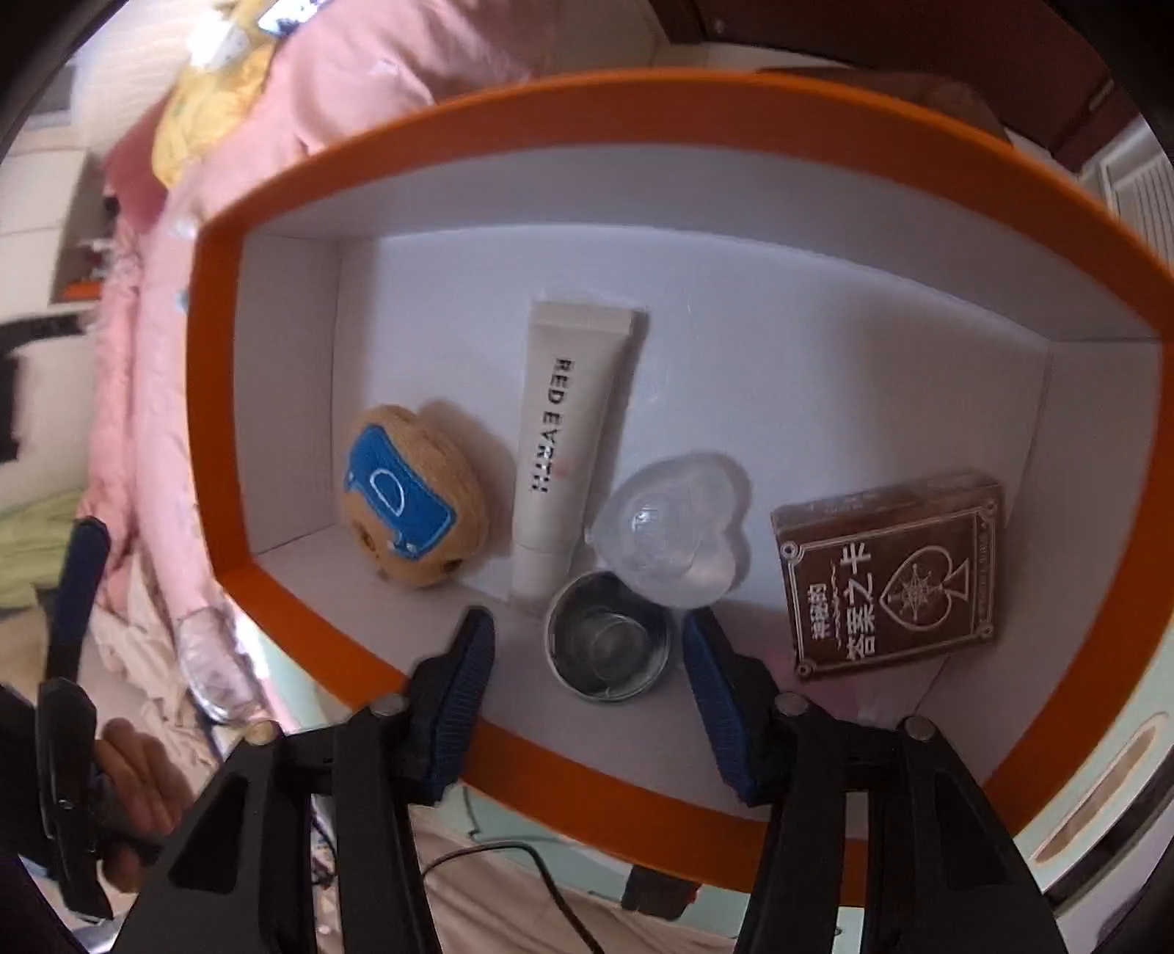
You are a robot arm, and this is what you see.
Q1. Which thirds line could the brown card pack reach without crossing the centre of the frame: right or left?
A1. Right.

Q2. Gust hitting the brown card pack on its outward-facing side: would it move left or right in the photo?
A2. Left.

